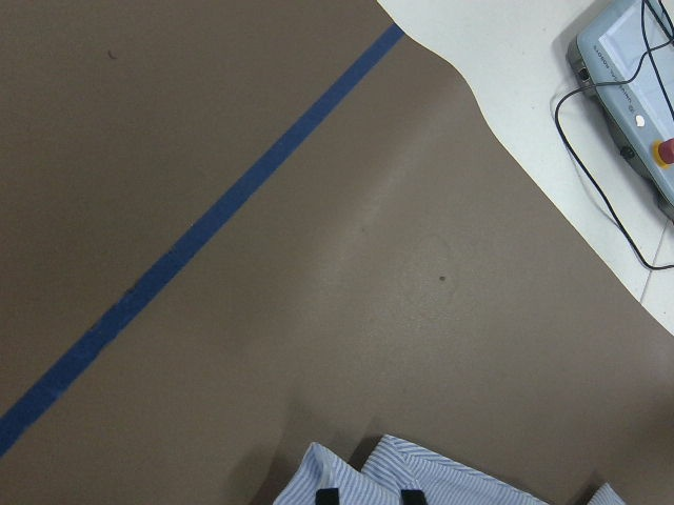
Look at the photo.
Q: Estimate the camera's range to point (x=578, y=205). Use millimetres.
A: 545
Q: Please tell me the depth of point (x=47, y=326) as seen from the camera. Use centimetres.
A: 19.4
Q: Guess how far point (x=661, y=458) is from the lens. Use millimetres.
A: 358
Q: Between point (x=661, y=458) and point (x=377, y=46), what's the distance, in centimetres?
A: 35.6
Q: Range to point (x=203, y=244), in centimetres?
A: 23.1
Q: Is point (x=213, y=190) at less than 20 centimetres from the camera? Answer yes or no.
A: No.
